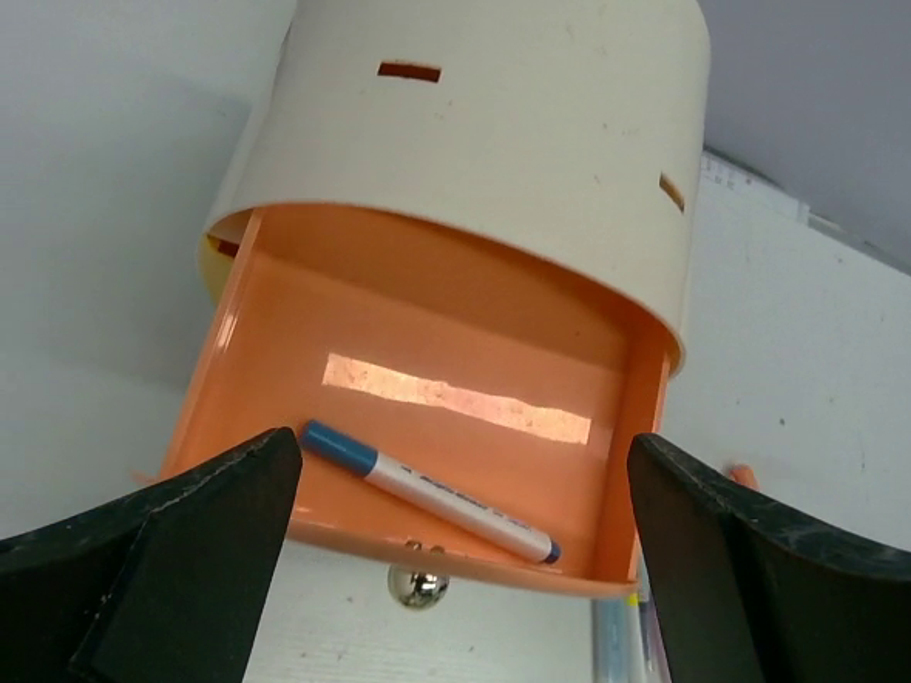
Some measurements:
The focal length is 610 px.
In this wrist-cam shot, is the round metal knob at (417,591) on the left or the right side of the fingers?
I'm going with left.
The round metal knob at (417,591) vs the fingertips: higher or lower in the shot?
In the shot, the round metal knob at (417,591) appears lower than the fingertips.
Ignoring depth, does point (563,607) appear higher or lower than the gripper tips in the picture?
In the picture, point (563,607) appears lower than the gripper tips.
